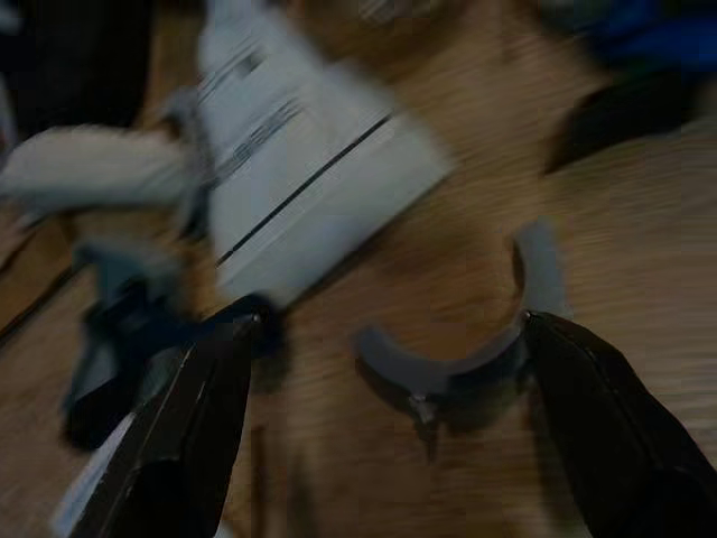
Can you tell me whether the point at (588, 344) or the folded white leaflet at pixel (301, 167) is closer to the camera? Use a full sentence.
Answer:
When the point at (588, 344) and the folded white leaflet at pixel (301, 167) are compared by distance to the camera, the closer is the point at (588, 344).
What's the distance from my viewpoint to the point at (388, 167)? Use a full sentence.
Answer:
Measured from the camera, the point at (388, 167) is 14.8 cm away.
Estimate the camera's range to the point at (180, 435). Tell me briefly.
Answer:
The point at (180, 435) sits 6.7 cm from the camera.
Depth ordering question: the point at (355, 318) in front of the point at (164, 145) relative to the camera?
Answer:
yes
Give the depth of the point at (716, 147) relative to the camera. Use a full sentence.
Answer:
The z-distance from the camera to the point at (716, 147) is 11.8 cm.
